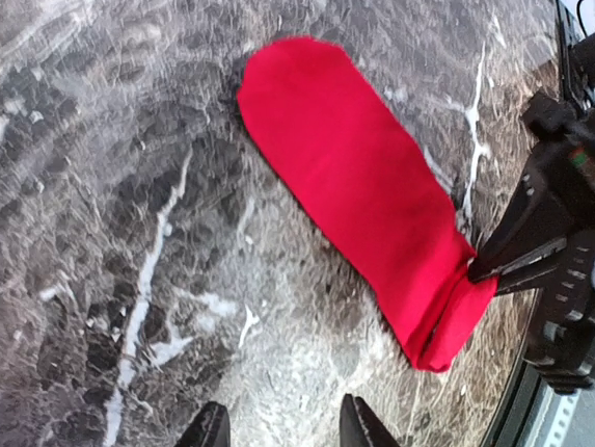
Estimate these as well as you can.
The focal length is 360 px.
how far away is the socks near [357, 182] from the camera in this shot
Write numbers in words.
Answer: Eighteen centimetres.
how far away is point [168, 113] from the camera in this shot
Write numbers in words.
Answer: Fifteen centimetres.
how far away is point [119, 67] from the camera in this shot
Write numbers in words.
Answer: Fifteen centimetres.
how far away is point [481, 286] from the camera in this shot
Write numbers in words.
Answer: Eighteen centimetres.
